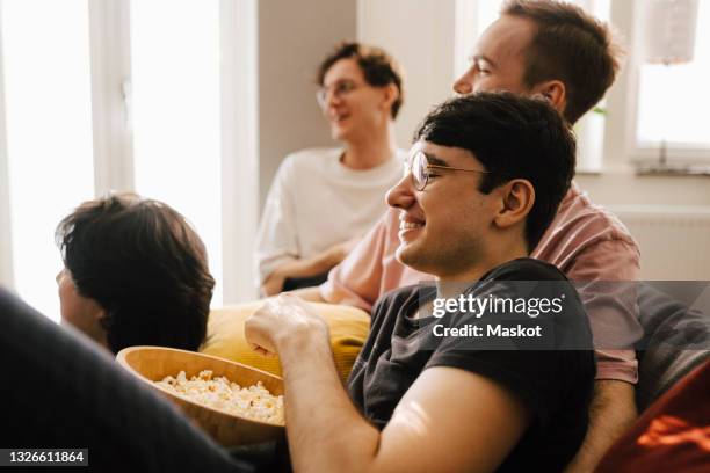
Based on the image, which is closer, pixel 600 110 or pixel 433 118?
pixel 433 118

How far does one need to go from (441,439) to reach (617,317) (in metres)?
0.54

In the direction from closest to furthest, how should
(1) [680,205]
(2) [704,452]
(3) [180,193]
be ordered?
1. (2) [704,452]
2. (3) [180,193]
3. (1) [680,205]

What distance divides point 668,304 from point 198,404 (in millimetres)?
825

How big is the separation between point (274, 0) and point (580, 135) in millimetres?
1801

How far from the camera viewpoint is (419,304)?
1268mm

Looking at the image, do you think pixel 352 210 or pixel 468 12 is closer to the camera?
pixel 352 210

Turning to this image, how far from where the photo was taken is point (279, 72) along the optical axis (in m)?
3.46

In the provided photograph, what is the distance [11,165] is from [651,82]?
10.8ft

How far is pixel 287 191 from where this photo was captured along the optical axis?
3051 millimetres

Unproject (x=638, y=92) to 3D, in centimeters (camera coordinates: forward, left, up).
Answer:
(412, -152, 77)

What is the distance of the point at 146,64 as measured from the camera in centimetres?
322

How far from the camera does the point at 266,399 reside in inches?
47.1

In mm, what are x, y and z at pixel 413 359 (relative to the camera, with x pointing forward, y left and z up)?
(1091, -83, -175)

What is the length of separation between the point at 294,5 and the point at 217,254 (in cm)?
120

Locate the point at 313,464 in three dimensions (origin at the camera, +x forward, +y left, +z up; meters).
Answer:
(0.94, 0.05, -0.28)

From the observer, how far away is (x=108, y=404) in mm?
808

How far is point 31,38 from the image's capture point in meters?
2.67

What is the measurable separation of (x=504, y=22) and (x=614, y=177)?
8.44 feet

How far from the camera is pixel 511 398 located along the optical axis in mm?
910

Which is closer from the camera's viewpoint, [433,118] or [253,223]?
[433,118]

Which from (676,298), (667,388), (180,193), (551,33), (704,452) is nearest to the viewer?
(704,452)

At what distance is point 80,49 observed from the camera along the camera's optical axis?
293 cm
